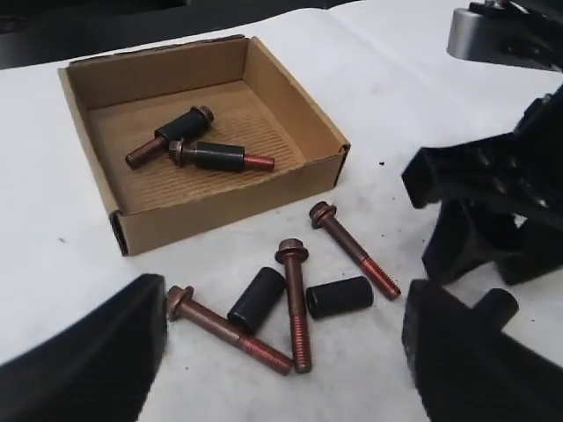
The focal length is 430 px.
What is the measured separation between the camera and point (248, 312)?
0.221 meters

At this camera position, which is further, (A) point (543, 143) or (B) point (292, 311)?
(B) point (292, 311)

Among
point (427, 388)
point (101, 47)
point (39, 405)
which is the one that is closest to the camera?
point (39, 405)

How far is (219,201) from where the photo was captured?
0.831 ft

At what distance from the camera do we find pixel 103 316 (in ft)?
0.299

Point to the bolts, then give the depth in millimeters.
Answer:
[296, 308], 233 millimeters

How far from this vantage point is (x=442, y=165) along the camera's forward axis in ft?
0.634

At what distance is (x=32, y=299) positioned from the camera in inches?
9.18

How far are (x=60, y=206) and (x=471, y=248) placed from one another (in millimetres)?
244

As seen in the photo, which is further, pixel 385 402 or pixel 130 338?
pixel 385 402

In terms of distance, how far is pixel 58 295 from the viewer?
9.27 inches

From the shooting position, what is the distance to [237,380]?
213 millimetres

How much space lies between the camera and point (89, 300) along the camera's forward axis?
0.772 feet

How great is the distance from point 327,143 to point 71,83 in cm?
18.6

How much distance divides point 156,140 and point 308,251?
0.443ft

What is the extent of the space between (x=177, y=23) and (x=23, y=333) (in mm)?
340

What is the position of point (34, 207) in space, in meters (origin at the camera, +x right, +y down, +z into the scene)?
(-0.155, 0.010, 0.275)

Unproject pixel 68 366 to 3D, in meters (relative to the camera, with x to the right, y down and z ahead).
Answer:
(-0.035, 0.029, 0.073)
